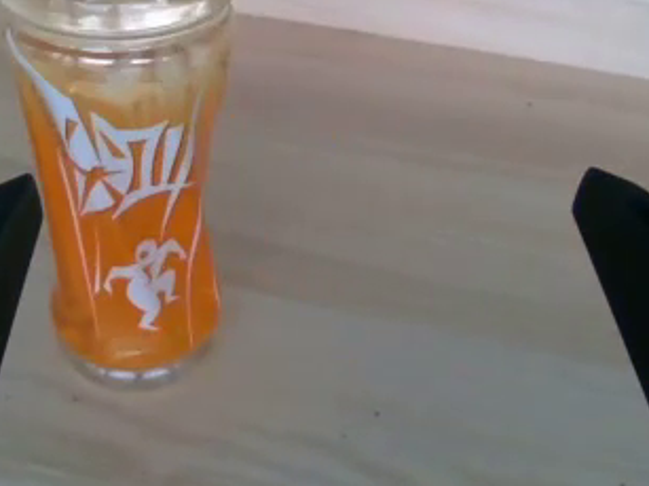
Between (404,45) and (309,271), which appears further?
(404,45)

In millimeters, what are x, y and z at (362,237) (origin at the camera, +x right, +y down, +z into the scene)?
(17, -2, 330)

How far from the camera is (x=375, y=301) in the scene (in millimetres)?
304

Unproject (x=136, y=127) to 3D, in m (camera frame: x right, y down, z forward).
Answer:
(-0.055, -0.033, 0.195)

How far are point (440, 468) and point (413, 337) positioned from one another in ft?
0.190

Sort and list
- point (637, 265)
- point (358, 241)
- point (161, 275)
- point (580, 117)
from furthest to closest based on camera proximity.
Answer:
point (580, 117)
point (358, 241)
point (161, 275)
point (637, 265)

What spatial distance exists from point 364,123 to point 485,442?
0.197 meters

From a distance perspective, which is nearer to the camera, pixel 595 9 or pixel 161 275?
pixel 161 275

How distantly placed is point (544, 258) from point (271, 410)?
16.0 centimetres

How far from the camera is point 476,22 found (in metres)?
0.464

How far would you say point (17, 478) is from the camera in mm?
226

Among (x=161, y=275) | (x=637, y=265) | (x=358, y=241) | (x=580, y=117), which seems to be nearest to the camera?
(x=637, y=265)

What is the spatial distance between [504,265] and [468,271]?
0.065 ft

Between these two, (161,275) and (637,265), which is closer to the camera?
(637,265)

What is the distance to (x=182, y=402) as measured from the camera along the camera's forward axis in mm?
256

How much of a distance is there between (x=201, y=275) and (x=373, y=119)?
179mm

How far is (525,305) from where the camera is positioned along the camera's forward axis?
1.037 feet

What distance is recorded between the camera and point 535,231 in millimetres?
355

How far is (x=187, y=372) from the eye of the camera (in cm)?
26.5

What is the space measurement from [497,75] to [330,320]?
242mm

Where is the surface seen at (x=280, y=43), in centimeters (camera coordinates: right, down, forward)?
(-3.0, -13.1, 44.7)

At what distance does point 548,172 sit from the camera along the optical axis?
0.392 meters

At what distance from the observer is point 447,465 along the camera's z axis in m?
0.254
